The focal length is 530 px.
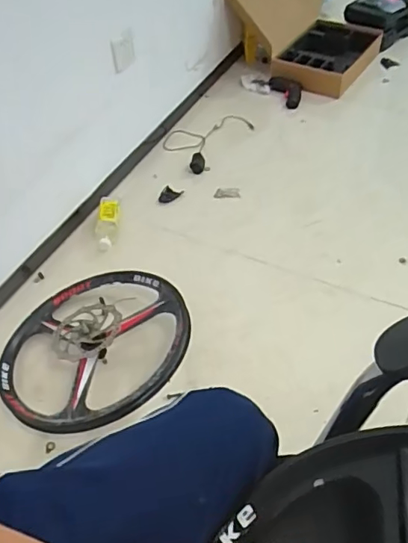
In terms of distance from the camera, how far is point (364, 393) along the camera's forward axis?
470 millimetres

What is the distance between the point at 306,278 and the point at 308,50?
105.7 cm

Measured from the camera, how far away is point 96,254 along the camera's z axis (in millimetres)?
1419

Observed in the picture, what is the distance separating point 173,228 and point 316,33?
107.6 centimetres

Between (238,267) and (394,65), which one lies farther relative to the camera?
(394,65)

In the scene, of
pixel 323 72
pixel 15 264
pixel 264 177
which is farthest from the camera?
pixel 323 72

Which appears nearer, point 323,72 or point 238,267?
point 238,267

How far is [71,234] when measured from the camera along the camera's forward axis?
1.428 metres

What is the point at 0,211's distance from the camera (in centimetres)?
100.6

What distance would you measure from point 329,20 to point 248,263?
47.86 inches

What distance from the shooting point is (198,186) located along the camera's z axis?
5.120ft

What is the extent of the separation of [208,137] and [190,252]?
1.742 feet

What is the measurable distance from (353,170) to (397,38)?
2.696 ft

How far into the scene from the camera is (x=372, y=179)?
4.911 feet

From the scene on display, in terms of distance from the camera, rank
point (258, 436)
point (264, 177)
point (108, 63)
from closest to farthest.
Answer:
point (258, 436) < point (108, 63) < point (264, 177)

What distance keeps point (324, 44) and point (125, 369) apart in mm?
1426

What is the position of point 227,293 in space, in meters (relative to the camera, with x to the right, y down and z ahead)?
(0.056, 0.054, 1.273)

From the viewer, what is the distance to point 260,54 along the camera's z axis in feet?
7.078

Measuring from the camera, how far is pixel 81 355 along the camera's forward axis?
104.0 cm

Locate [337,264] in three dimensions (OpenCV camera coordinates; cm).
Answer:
(32.6, -1.6, 131.6)

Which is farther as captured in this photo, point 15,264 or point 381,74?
point 381,74

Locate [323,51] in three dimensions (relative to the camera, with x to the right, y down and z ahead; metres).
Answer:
(0.422, -0.782, 1.930)

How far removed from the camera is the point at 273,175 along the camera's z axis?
1.586 m
